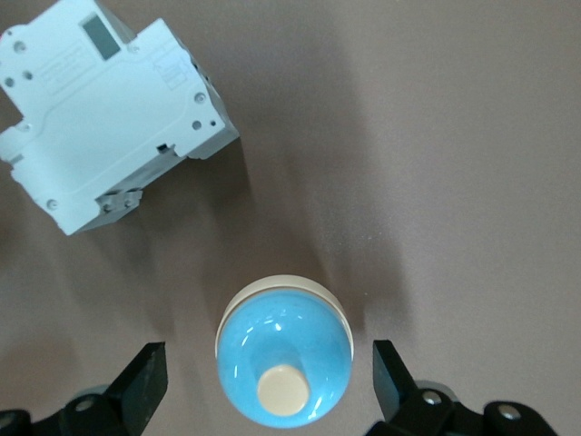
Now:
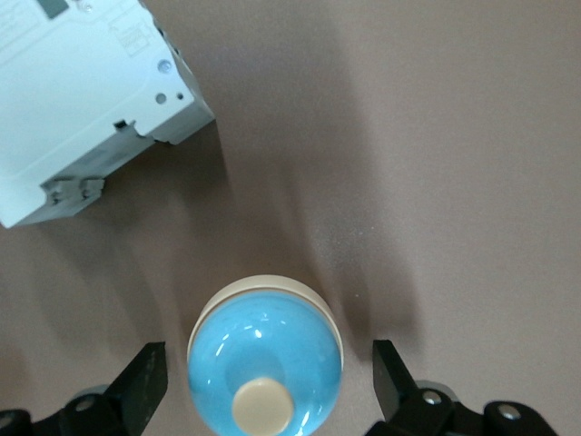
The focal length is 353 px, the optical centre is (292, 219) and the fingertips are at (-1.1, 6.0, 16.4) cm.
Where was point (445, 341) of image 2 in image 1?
[445, 336]
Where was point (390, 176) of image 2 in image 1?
[389, 174]
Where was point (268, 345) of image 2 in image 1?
[287, 337]
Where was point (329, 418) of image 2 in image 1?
[339, 402]
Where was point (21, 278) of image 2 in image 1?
[71, 276]
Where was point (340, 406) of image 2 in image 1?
[350, 393]
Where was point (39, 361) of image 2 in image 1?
[86, 348]
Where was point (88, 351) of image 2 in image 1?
[128, 340]
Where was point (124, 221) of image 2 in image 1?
[159, 226]
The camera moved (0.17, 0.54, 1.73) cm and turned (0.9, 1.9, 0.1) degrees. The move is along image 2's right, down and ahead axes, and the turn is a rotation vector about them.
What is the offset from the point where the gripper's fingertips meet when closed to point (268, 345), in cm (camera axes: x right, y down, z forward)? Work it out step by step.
Same point in image 1: (287, 337)
Lens distortion: small
Corrected for the turn = (287, 337) rotated by (-0.9, -1.9, -0.1) degrees = (275, 343)
Disparity in x = 275 - 268 = 7 px, too small to triangulate
Depth by eye ~ 12.0 cm
Right of the camera = (x - centre x) * depth / focal length = (268 - 292) * 12.0 / 353 = -0.8 cm
Down from the camera = (y - centre y) * depth / focal length = (345 - 219) * 12.0 / 353 = 4.3 cm
Offset = (right, down, depth) - fingertips = (-0.8, 4.3, 12.0) - (-1.1, 6.0, 16.4) = (0.3, -1.7, -4.4) cm
Is that point where the fingertips would close? no
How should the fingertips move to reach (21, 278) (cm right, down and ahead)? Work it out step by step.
Same point in image 1: (71, 276)
Lens distortion: small
Corrected for the turn = (71, 276) rotated by (-0.9, -1.9, -0.1) degrees = (54, 283)
Disparity in x = 54 - 21 = 33 px
Pixels from centre = 54 - 292 = -238 px
Depth = (focal length * move right - pixels from centre * move ahead) / disparity = (353 * 0.17 - (-238) * 1.73) / 33 = (60.01 - (-411.74)) / 33 = 471.75 / 33 = 14.3 cm
Right of the camera ~ -11.2 cm
Down from the camera ~ 2.4 cm
Offset = (right, down, depth) - fingertips = (-11.2, 2.4, 14.3) - (-1.1, 6.0, 16.4) = (-10.1, -3.6, -2.1) cm
Is that point where the fingertips would close? no
